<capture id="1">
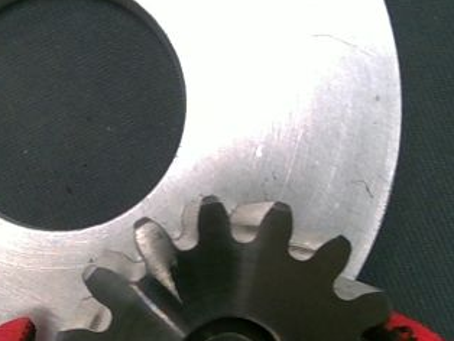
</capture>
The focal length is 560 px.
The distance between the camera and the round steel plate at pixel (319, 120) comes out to 4.6 inches.
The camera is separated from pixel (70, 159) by 4.5 inches.
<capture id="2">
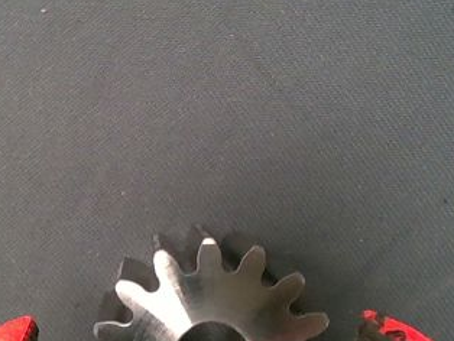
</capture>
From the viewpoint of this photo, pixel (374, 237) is 5.8 inches away.
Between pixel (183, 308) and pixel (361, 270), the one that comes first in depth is pixel (183, 308).
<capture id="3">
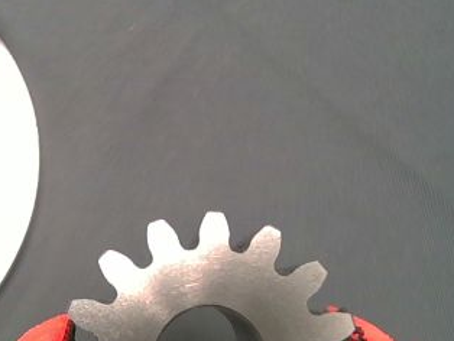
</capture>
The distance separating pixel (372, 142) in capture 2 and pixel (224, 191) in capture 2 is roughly 1.5 inches.
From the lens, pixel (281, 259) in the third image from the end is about 3.1 inches away.
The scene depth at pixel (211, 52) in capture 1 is 4.5 inches.
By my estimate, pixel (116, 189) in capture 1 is 4.5 inches from the camera.
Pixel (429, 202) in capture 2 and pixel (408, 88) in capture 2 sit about 1.2 inches from each other.
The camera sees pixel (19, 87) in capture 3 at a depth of 7.0 inches.
